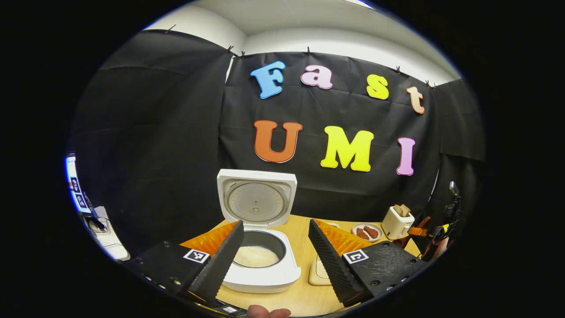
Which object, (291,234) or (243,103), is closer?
(291,234)

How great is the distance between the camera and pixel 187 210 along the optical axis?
0.707 m

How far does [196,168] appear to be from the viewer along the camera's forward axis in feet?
2.528

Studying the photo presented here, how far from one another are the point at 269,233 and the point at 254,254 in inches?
4.45

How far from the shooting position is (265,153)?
34.44 inches

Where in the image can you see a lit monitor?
[74,188]

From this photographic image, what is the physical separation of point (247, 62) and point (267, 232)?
127.9cm

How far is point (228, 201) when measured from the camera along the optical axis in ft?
1.268

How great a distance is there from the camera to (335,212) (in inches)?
32.49

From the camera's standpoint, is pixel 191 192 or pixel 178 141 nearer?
pixel 178 141

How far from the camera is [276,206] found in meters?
0.409

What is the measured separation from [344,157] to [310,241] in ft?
1.895

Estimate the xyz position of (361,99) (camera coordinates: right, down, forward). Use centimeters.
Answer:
(51.2, -45.4, 72.0)

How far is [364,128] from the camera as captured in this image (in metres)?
0.755

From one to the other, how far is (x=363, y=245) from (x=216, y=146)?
3.217ft

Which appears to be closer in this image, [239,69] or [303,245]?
[303,245]

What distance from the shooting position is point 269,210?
1.358 ft

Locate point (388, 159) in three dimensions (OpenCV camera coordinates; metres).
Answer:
(0.687, -0.010, 0.720)

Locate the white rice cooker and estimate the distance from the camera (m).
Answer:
[258, 265], 0.322 m

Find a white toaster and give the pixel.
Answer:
[397, 221]

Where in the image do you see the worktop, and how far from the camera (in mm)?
(304, 258), 416 mm

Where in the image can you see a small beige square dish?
[319, 273]
